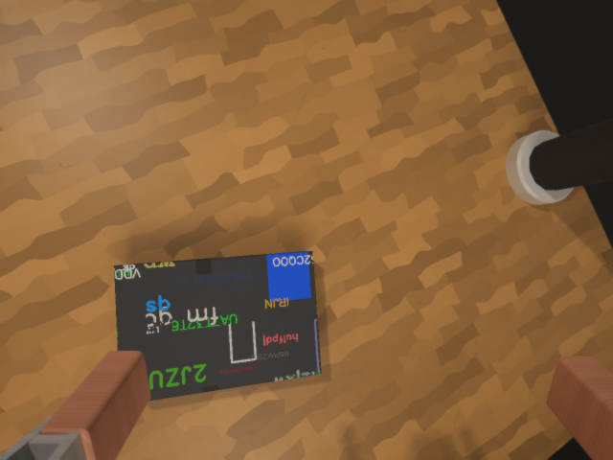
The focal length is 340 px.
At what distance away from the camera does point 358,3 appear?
1.303 ft

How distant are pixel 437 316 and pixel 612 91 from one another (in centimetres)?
193.0

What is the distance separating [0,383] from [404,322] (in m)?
0.387

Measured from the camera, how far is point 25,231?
0.310 m

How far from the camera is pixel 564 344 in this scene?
0.429 meters

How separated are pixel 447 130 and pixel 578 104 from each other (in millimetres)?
1640

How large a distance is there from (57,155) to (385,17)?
1.250 ft

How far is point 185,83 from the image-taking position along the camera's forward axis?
1.144 ft

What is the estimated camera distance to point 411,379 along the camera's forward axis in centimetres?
38.2

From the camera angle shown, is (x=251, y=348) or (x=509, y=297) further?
(x=509, y=297)

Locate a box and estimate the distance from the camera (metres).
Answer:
(219, 320), 0.304 metres

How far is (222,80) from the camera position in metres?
0.357

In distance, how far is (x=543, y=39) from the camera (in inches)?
60.82

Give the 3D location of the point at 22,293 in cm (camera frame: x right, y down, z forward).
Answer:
(-25.4, 5.7, 30.6)

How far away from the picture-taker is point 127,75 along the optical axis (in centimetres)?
33.7

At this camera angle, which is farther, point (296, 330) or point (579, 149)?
point (579, 149)

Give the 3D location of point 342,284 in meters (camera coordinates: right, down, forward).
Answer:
(0.039, 0.059, 0.371)

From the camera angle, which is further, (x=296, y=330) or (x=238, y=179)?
(x=238, y=179)
